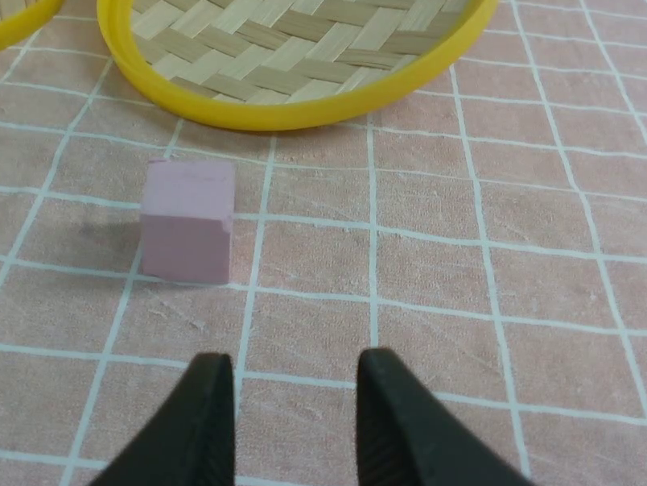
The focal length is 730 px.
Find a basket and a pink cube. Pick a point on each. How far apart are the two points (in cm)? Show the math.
Basket: at (286, 16), depth ≈ 41.9 cm
Pink cube: at (189, 185), depth ≈ 27.9 cm
Difference in the image plane ≈ 11.1 cm
Depth difference = 41.9 − 27.9 = 14.0 cm
Distance = √(difference in the image plane² + depth difference²) = √(11.1² + 14.0²) = 17.9 cm
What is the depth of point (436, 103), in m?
0.40
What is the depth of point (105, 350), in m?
0.26
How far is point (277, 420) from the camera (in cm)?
24.7
